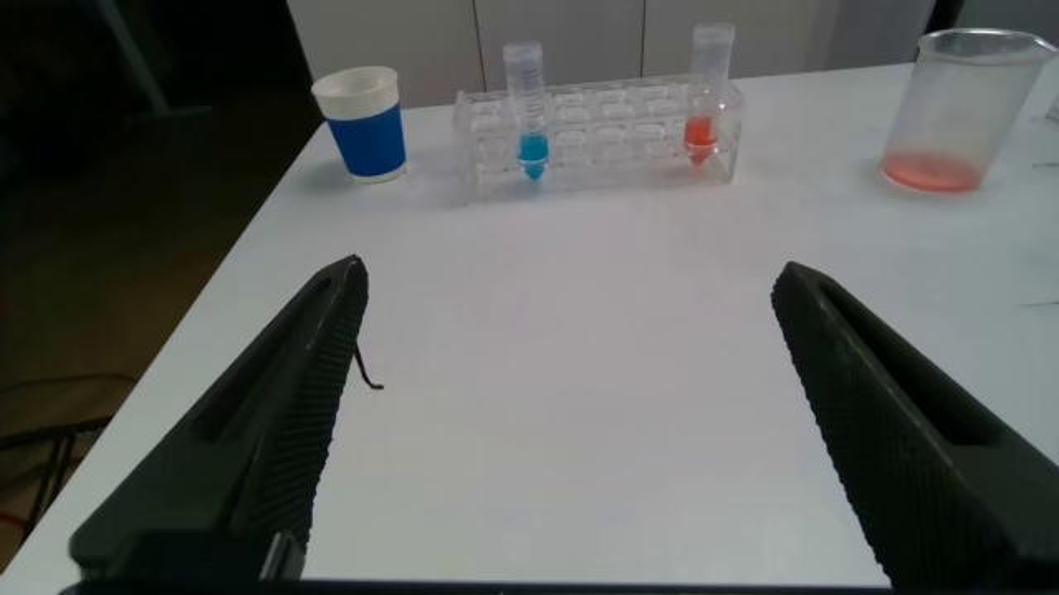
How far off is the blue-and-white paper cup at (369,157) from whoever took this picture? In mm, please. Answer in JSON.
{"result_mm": 506}
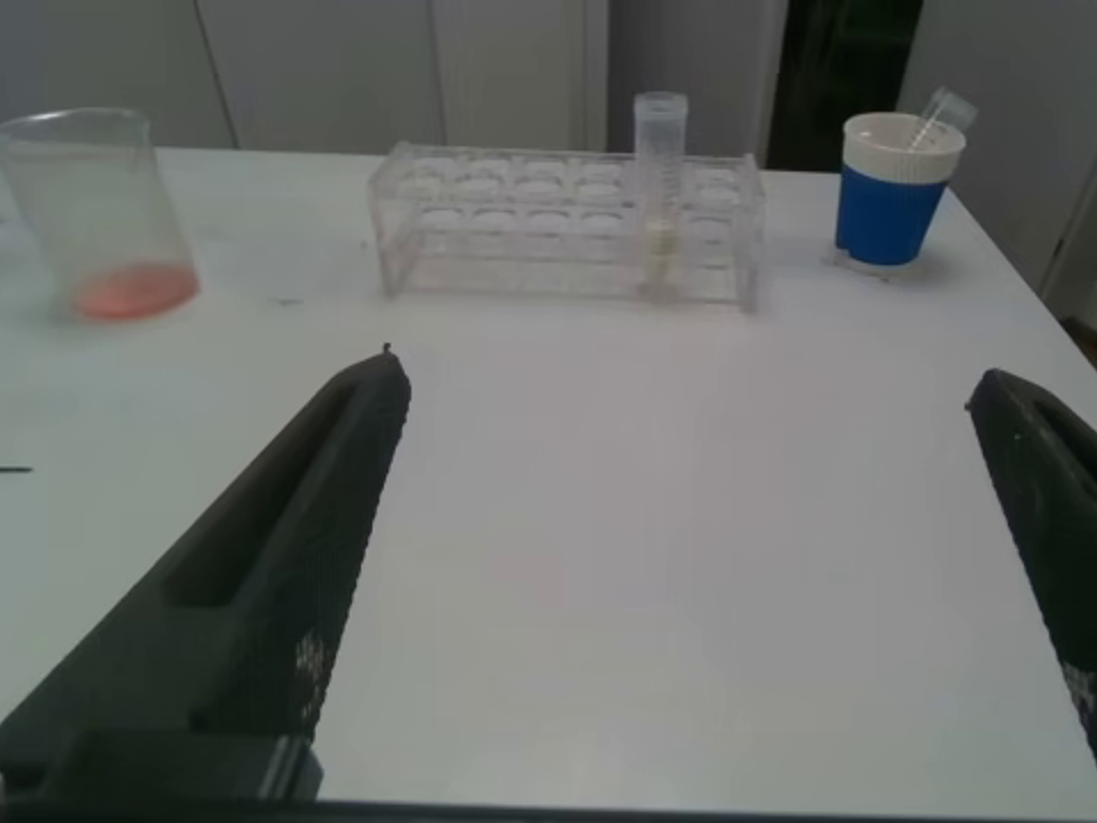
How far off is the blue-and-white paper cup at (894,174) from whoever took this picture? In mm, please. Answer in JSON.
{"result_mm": 471}
